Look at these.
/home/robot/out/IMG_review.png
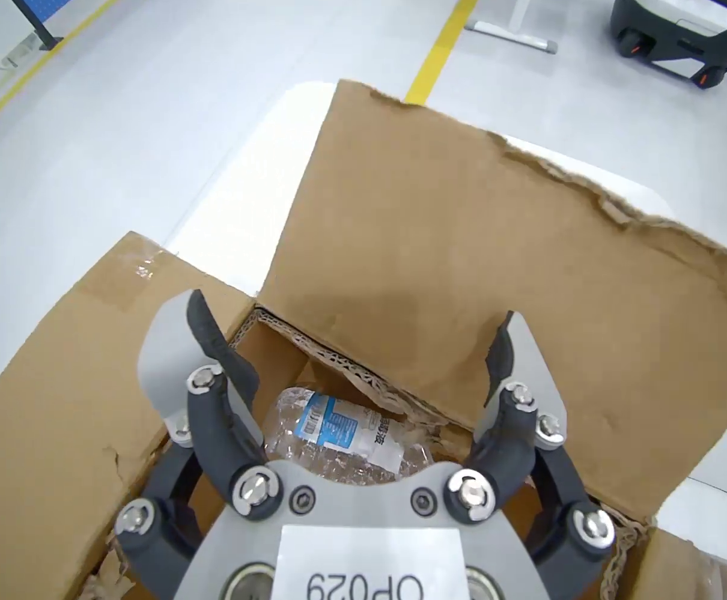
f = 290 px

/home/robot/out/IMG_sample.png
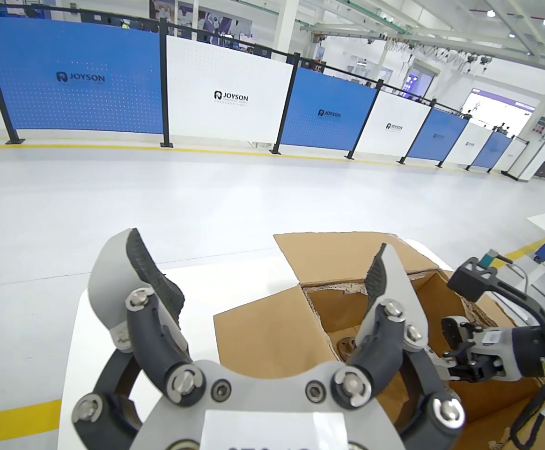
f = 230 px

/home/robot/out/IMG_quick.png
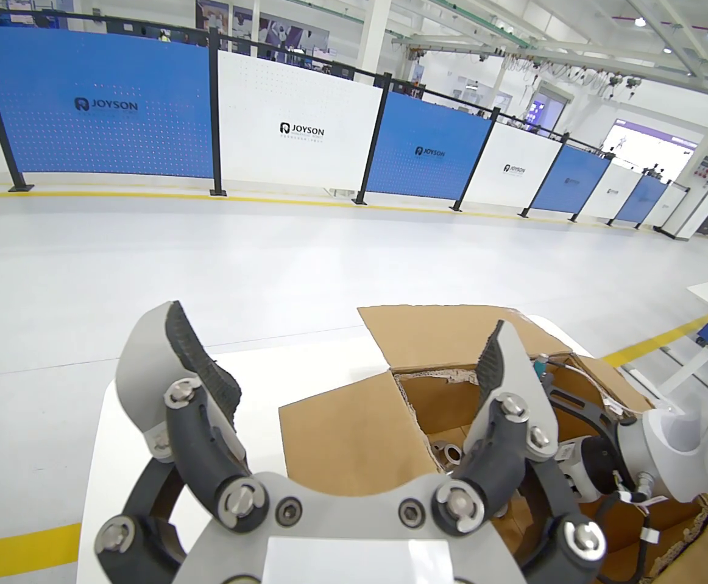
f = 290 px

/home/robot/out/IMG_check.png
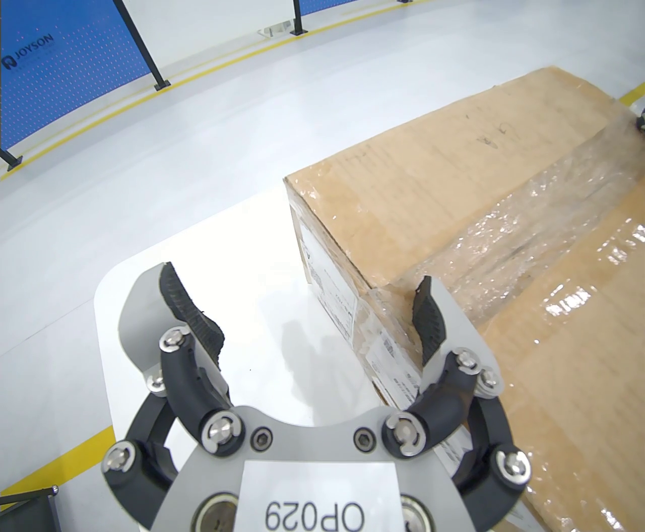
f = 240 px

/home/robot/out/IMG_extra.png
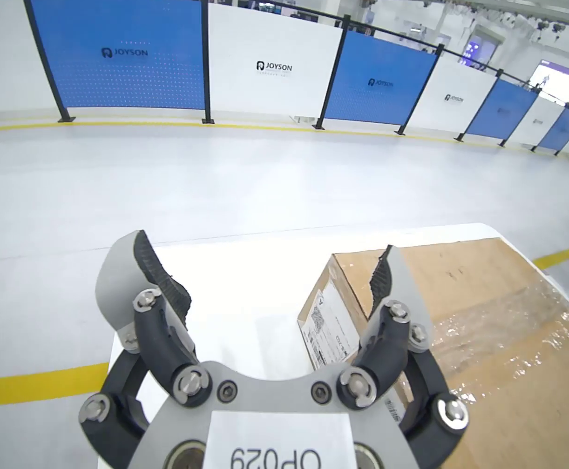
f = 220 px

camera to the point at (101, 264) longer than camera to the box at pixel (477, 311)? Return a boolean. True
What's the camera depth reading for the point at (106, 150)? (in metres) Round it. 1.7
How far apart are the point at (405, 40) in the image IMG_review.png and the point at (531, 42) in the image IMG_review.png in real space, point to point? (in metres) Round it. 0.7
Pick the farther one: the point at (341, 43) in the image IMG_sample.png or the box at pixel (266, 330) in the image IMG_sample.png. point at (341, 43) in the image IMG_sample.png
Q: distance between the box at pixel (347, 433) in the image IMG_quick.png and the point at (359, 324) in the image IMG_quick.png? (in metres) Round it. 1.3
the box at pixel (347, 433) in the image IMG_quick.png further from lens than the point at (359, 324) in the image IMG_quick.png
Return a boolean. False
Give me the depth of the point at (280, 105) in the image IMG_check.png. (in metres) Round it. 1.7
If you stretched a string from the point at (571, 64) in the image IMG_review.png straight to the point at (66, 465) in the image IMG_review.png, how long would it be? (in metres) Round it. 2.2
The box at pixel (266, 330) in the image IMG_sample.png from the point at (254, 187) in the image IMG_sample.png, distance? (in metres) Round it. 2.1
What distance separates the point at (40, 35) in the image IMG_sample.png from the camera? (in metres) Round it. 1.6
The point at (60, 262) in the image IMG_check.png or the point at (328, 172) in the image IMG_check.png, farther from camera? point at (60, 262) in the image IMG_check.png
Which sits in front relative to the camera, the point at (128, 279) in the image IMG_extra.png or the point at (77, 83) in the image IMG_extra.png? point at (128, 279) in the image IMG_extra.png
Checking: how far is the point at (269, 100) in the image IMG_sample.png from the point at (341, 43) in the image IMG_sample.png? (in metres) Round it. 4.9
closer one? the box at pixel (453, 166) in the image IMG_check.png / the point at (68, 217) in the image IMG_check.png box at pixel (453, 166) in the image IMG_check.png
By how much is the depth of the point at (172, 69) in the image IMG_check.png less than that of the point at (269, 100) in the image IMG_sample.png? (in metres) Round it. 0.8
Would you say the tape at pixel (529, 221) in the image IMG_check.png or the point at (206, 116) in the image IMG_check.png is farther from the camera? point at (206, 116) in the image IMG_check.png
